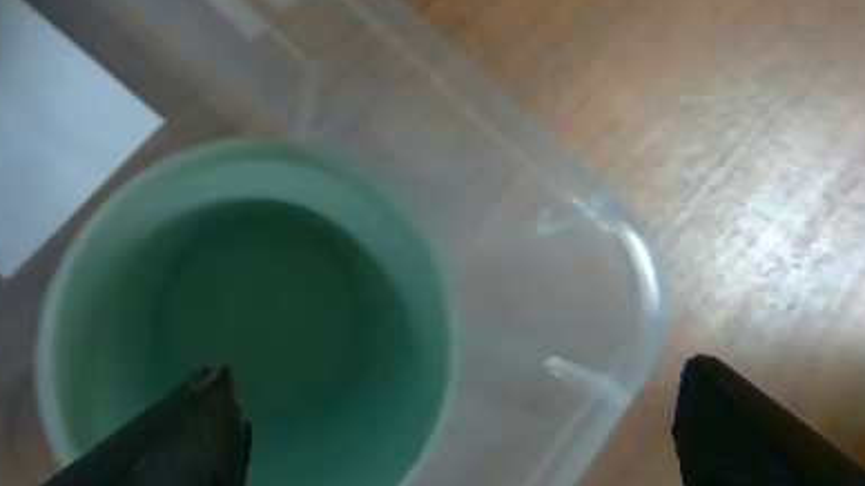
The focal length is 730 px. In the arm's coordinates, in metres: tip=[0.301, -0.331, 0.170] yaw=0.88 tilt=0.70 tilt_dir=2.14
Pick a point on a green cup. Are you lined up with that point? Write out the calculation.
Green cup: pixel (315, 326)
Going straight down, the gripper lands at: (348, 336)
Offset right in the picture ≈ -0.010 m
Offset up in the picture ≈ 0.003 m
Picture right, in the arm's axes = (cos(yaw), sin(yaw)) = (cos(0.88), sin(0.88)) = (0.637, 0.771)
Picture up, in the arm's axes = (-sin(yaw), cos(yaw)) = (-0.771, 0.637)
Move = offset right × picture right + offset up × picture up = -0.010 × (0.637, 0.771) + 0.003 × (-0.771, 0.637) = (-0.009, -0.006) m
Goal = tip + move = (0.301, -0.331) + (-0.009, -0.006) = (0.292, -0.337) m
Distance to move = √((-0.009)² + (-0.006)²) = 0.011 m
Lined up (within 0.02 m)? 0.011 < 0.02, so yes
